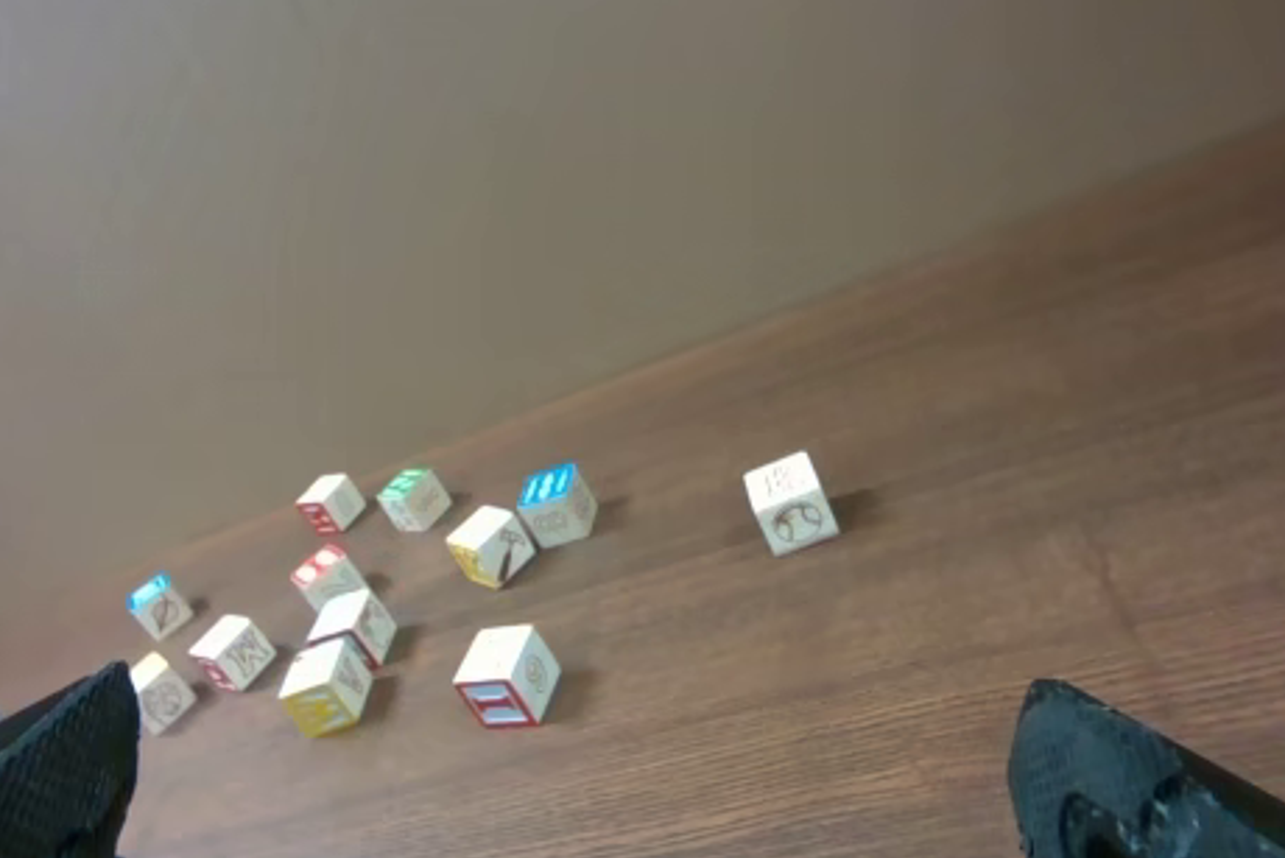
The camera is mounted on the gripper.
Taking image rows numbered from the bottom, is the row of the shell-and-W cube located at (x=487, y=543) minus the row of the yellow-faced cube located at (x=325, y=686) negative or positive?
positive
To pass between the blue-faced cube located at (x=557, y=504) and the yellow-faced cube located at (x=325, y=686) without going around either, which side of the yellow-faced cube located at (x=325, y=686) should the fingers skim past, right or left?
right
Starting above the yellow-faced cube located at (x=325, y=686), does the gripper need to move right in the image to reach the blue-faced cube located at (x=557, y=504)?
yes
